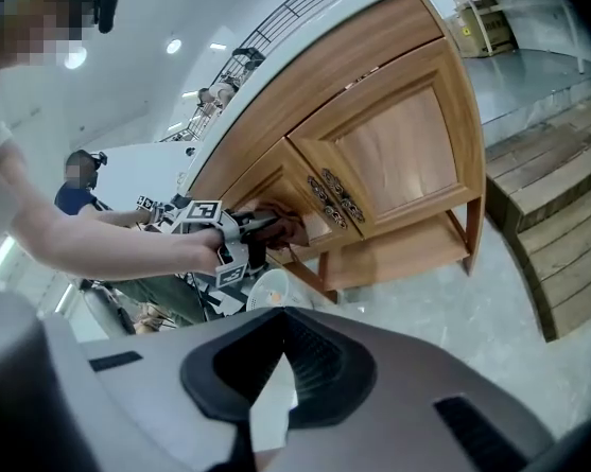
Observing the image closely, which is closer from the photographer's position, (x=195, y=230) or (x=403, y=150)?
(x=403, y=150)

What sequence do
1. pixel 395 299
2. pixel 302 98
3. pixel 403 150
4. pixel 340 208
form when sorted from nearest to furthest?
1. pixel 302 98
2. pixel 403 150
3. pixel 340 208
4. pixel 395 299

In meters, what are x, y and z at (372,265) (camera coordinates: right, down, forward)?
(0.297, 0.114, 0.581)

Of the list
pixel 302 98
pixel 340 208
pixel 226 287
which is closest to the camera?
pixel 302 98

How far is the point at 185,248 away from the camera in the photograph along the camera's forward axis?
22.0 cm

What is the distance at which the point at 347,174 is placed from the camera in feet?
0.846

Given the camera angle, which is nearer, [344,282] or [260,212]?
[260,212]

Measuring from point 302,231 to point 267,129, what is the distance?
214mm

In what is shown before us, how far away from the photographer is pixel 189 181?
0.319 m

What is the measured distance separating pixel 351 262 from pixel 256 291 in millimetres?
486

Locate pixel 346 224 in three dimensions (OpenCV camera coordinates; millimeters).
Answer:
(110, -25, 337)

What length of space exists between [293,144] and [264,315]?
244 millimetres

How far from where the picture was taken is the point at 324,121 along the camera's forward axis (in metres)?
0.199

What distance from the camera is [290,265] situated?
54.9cm

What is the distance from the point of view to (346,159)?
243 millimetres

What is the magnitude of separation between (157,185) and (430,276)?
4321mm

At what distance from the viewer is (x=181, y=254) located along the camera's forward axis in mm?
214

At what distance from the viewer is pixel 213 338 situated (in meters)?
0.062

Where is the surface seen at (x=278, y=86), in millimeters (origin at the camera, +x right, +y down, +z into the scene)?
(-21, -203, 169)

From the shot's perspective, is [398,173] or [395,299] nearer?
[398,173]

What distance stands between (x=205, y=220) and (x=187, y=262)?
7.8cm

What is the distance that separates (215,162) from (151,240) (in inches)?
7.26

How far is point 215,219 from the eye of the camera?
0.258 meters
